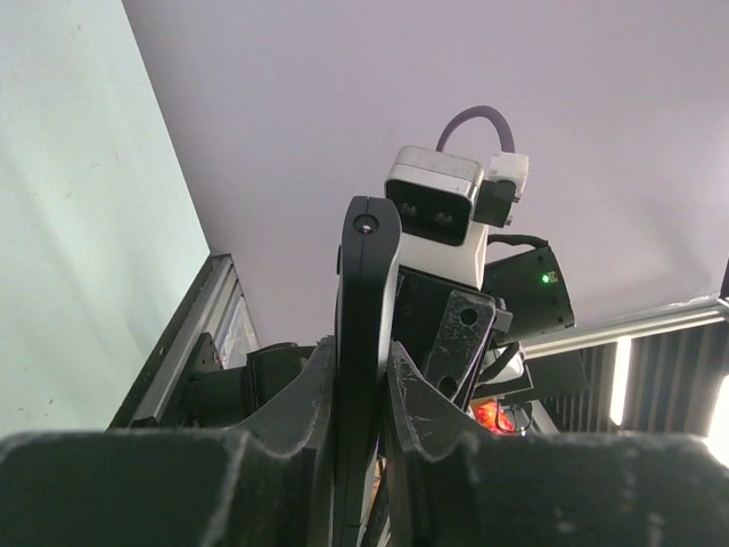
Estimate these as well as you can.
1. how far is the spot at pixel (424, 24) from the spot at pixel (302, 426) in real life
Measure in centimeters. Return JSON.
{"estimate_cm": 65.5}
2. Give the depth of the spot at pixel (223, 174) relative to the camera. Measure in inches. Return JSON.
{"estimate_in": 26.9}
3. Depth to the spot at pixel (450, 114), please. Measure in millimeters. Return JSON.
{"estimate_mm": 668}
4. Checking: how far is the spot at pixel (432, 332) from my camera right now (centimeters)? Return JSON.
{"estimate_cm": 21.4}
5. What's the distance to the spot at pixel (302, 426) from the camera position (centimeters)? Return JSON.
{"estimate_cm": 7.9}
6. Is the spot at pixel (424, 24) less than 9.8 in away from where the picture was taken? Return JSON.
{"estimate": false}
